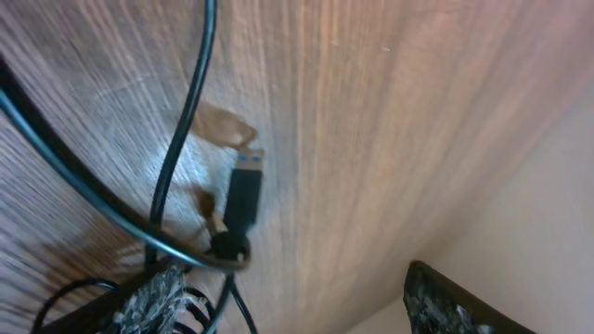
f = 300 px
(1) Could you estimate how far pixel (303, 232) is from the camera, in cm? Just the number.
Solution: 24.6
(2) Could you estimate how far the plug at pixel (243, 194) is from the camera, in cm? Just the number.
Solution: 16.0
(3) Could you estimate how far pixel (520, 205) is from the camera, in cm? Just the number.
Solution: 48.6
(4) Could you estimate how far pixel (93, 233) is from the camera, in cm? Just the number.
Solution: 13.6
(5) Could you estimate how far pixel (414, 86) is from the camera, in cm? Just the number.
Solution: 18.3
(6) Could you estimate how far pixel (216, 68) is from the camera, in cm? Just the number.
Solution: 11.1
